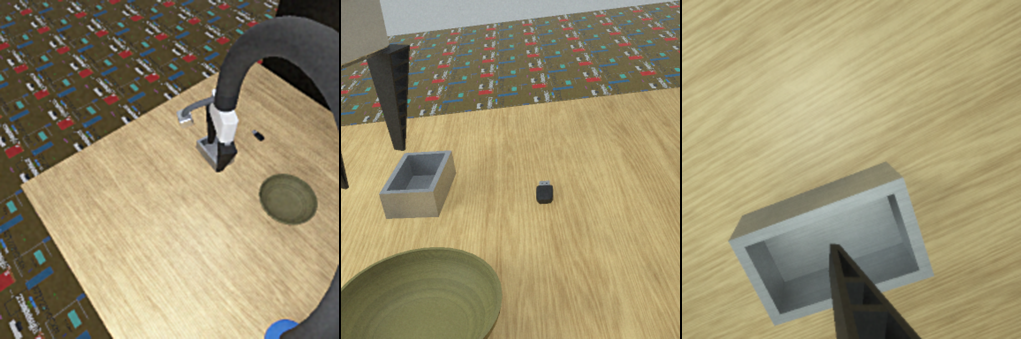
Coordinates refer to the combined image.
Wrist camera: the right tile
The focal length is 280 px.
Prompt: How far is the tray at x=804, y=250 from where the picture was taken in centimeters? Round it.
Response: 18 cm

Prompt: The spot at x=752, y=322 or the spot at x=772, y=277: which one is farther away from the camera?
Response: the spot at x=752, y=322

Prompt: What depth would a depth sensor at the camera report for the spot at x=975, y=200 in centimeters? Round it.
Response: 19 cm

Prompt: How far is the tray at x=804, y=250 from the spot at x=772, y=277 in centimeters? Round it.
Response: 3 cm

